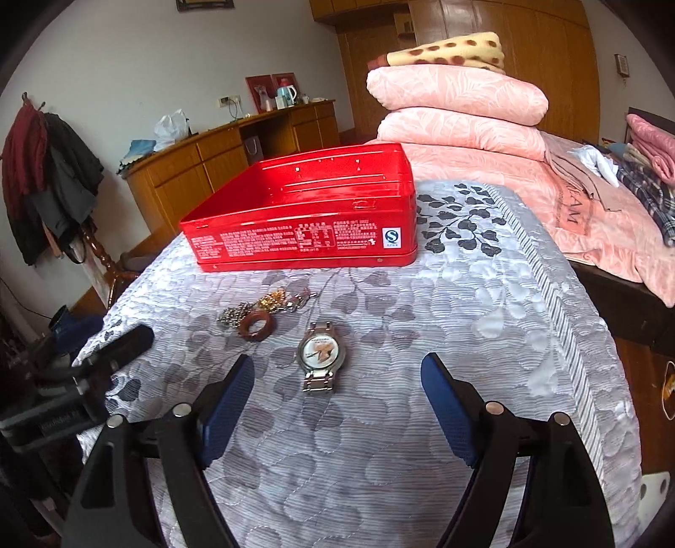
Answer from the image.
Of the two, the spot at pixel (347, 481) and the spot at pixel (318, 285), which is closest to the camera?
The spot at pixel (347, 481), it seems.
How far does the camera sit from the spot at pixel (467, 471)?
Roughly 9.7 cm.
depth check: the spot at pixel (373, 423) vs the spot at pixel (506, 321), which is farther
My answer is the spot at pixel (506, 321).
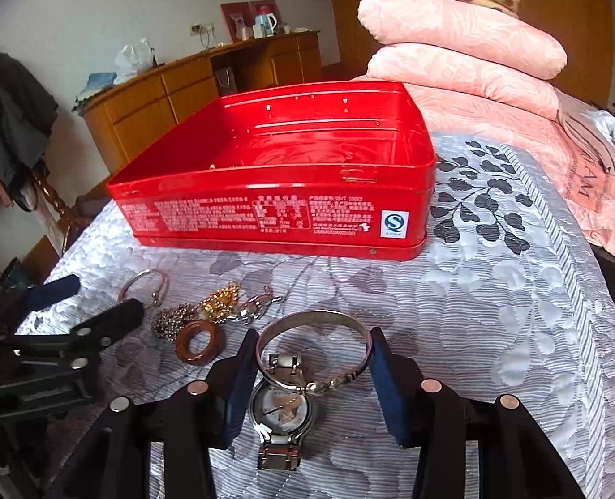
Of the two, the spot at pixel (479, 168) and the spot at pixel (546, 226), which is closest to the camera?
The spot at pixel (546, 226), it seems.
How far does the camera sit from the spot at pixel (336, 488)?
Roughly 8.6 cm.
depth check: the spot at pixel (359, 106) vs the spot at pixel (517, 343), which is farther
My answer is the spot at pixel (359, 106).
